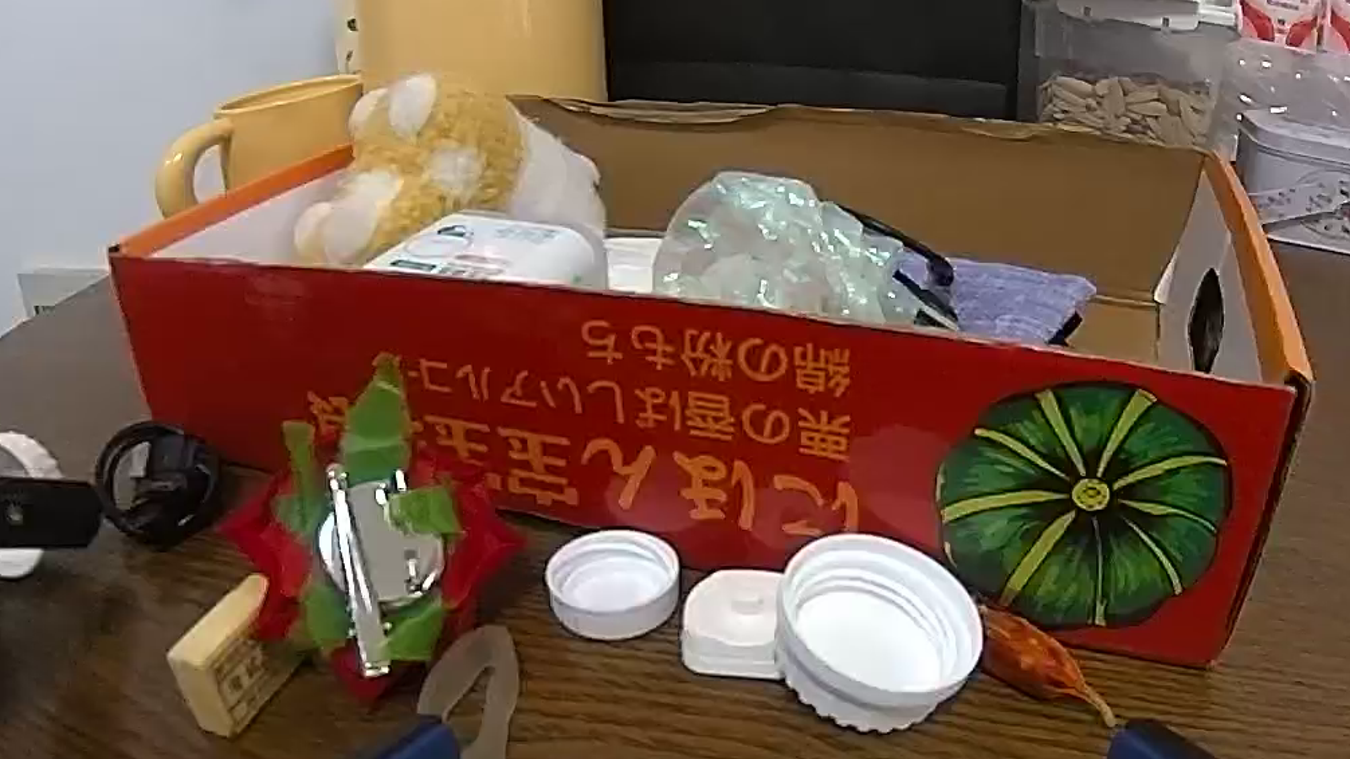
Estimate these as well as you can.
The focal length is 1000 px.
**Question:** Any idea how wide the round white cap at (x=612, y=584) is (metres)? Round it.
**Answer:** 0.03 metres

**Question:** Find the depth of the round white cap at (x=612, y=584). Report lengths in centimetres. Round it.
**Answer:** 22 centimetres

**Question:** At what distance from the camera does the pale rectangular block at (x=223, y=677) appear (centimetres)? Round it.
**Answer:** 18 centimetres

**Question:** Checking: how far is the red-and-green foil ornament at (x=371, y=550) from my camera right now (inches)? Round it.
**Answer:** 8 inches

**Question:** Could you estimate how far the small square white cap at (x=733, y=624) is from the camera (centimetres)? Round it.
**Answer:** 21 centimetres

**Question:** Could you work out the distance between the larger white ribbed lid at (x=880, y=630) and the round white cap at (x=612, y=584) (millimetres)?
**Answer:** 63 millimetres

